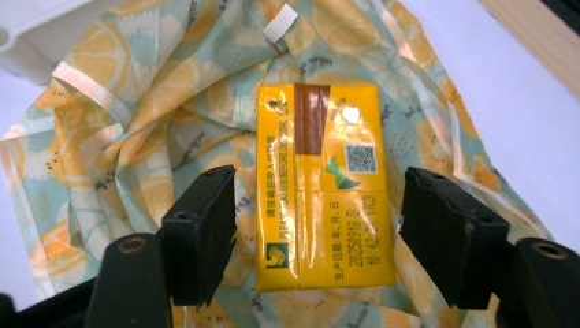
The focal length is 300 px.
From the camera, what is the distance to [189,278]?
7.0 cm

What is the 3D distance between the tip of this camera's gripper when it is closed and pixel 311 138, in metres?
0.027

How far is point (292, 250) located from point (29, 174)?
0.157 metres

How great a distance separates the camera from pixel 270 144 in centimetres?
13.2

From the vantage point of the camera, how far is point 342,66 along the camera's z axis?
191 millimetres

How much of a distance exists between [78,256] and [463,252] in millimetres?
188

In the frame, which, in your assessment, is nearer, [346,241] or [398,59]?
[346,241]

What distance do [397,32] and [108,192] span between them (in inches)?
7.65

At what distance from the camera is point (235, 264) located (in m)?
0.167

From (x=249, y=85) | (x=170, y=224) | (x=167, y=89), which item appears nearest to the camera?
(x=170, y=224)

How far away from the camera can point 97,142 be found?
0.147 metres

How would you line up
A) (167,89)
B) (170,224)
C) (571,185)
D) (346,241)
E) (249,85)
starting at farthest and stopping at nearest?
(571,185)
(249,85)
(167,89)
(346,241)
(170,224)

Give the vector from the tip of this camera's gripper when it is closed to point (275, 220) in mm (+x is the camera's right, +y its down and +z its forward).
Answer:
(-15, 17, 12)

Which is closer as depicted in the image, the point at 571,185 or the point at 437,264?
the point at 437,264

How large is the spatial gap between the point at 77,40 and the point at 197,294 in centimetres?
19.1

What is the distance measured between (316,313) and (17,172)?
0.185 meters

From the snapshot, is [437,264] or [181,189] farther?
[181,189]

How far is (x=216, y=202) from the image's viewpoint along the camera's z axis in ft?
0.264

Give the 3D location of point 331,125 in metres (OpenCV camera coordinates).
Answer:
(0.019, -0.018, 0.135)

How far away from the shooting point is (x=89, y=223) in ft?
0.397

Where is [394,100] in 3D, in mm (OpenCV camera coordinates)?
(66, -40, 186)

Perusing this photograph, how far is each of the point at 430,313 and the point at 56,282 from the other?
0.675ft

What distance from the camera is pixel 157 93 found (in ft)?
0.487

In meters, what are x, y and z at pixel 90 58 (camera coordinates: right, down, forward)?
(-0.085, -0.046, 0.127)

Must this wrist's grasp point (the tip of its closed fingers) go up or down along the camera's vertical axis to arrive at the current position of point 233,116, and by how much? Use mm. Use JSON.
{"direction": "up", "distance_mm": 36}

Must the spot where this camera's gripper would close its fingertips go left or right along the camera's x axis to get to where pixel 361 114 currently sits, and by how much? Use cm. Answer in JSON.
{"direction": "right", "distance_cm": 2.2}

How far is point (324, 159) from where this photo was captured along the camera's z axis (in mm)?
131
